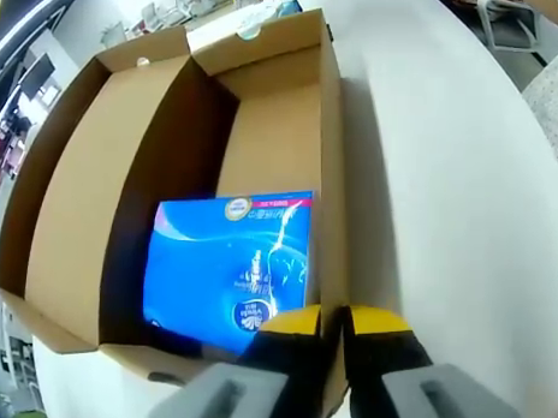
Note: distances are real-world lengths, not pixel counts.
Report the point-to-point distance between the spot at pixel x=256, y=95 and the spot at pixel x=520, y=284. Around 12.8 in, point to point.
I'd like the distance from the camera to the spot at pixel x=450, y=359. Around 4.6 in.
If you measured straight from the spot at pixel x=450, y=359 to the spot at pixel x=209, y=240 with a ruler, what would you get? approx 6.8 in
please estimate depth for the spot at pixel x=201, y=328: The camera is 5.2 in from the spot at pixel x=201, y=328.
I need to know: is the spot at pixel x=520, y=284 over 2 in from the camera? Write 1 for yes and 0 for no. 1
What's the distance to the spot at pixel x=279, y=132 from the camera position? 9.8 in.
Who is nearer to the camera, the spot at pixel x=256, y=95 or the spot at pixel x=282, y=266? Pretty sure it's the spot at pixel x=282, y=266.
